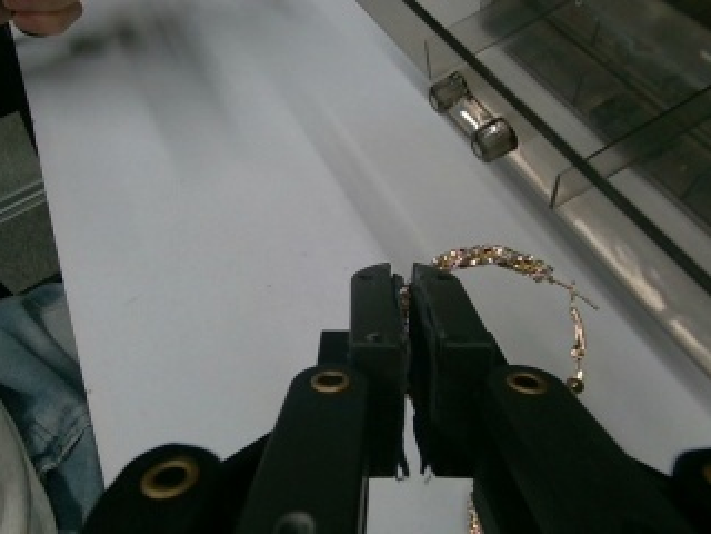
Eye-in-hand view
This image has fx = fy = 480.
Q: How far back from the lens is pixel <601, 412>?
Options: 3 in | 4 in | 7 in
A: 7 in
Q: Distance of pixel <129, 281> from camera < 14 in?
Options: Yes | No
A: Yes
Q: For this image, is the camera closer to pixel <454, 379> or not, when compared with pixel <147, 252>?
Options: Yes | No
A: Yes
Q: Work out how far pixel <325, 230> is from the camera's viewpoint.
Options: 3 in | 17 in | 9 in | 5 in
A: 9 in
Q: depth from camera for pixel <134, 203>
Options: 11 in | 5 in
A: 11 in
